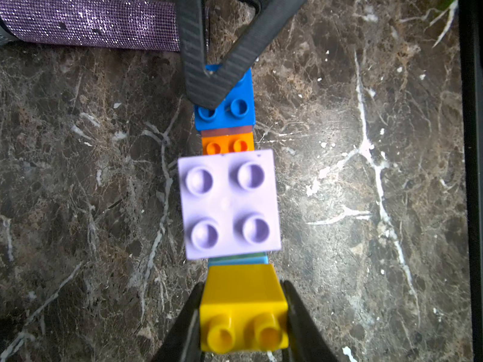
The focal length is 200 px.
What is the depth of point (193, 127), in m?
0.221
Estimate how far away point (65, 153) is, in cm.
21.8
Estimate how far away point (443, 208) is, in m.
0.226
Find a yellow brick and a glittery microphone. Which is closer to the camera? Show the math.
Yellow brick: at (243, 306), depth ≈ 7.1 cm
Glittery microphone: at (132, 24), depth ≈ 18.5 cm
Comparison: 7.1 < 18.5
Answer: yellow brick
